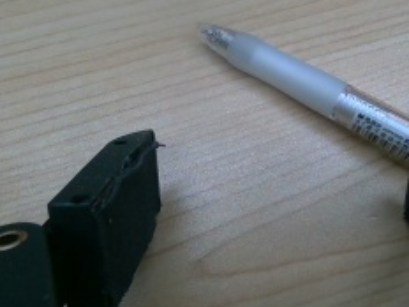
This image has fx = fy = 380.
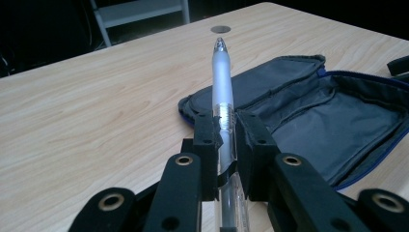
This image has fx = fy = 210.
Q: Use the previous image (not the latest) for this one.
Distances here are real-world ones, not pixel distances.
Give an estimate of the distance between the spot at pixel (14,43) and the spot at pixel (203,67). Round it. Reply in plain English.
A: About 3 inches apart.
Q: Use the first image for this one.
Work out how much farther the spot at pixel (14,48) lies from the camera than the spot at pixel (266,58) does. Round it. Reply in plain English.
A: That's about 1 inch.
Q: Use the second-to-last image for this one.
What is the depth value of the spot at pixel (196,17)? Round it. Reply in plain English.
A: The spot at pixel (196,17) sits about 6 inches away.
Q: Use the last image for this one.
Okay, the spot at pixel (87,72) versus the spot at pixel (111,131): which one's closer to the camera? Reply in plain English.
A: It looks like the spot at pixel (111,131) is nearer.
